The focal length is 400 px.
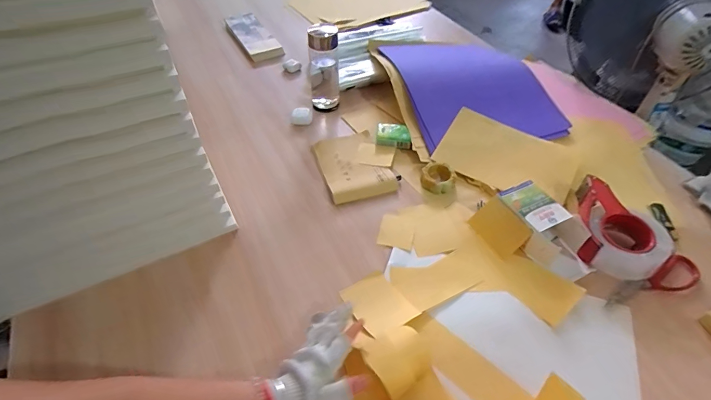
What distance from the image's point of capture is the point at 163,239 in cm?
64.0

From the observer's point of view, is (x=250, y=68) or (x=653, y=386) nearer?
(x=653, y=386)

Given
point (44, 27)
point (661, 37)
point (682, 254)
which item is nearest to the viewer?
point (44, 27)

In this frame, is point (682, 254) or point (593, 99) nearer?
point (682, 254)

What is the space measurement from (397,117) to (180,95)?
563mm

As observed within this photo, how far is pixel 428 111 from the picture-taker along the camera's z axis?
34.60 inches

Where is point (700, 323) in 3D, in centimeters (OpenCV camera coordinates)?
(52.2, 18.6, 60.7)

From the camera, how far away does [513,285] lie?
2.133 ft

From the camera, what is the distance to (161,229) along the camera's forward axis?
629mm

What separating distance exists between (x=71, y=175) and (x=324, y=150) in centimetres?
45.2

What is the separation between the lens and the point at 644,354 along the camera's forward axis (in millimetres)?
588

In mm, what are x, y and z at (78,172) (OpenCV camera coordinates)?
(-361, -37, 515)

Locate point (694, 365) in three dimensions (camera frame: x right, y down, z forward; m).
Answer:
(0.483, 0.236, 0.574)

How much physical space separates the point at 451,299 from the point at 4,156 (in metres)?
0.623

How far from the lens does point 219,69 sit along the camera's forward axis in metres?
1.104

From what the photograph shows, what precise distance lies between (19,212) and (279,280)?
361 mm

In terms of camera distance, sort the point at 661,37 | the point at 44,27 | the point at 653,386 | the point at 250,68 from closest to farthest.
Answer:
1. the point at 44,27
2. the point at 653,386
3. the point at 661,37
4. the point at 250,68

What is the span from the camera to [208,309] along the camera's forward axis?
0.618 meters

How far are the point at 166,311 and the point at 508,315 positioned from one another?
0.531 m

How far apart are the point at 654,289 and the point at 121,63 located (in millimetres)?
838

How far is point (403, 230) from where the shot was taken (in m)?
0.715

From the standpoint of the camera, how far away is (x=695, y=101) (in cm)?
185.4

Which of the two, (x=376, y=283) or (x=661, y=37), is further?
(x=661, y=37)
